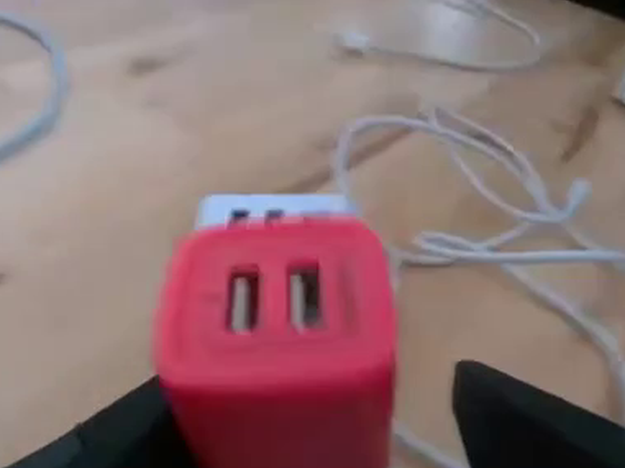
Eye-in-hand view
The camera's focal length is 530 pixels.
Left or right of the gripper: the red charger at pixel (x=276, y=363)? Left
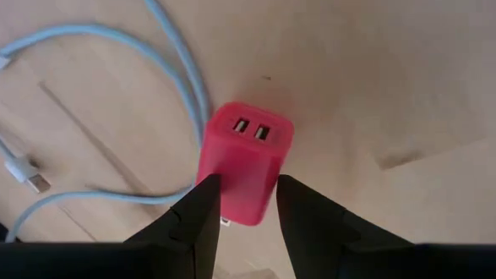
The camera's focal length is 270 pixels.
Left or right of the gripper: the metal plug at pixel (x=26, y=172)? Left
